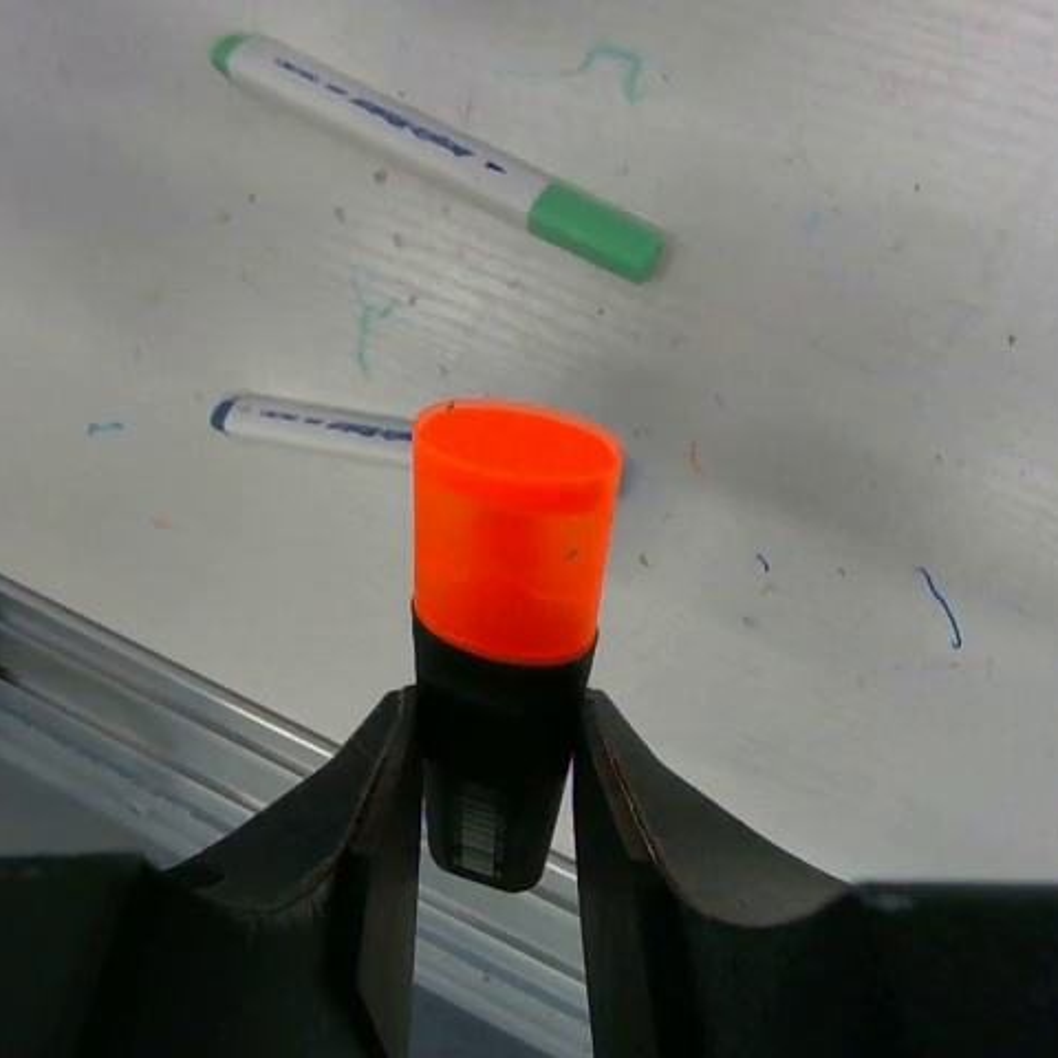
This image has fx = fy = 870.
Is the width of the small green cap at 569,219 above 1.3 inches? No
Okay, and how long is the small green cap at 569,219 (inches)? Just the number. 1.2
distance from the green-ended pen at 468,166 to the small green cap at 569,219 (inches)? Just the number. 1.1
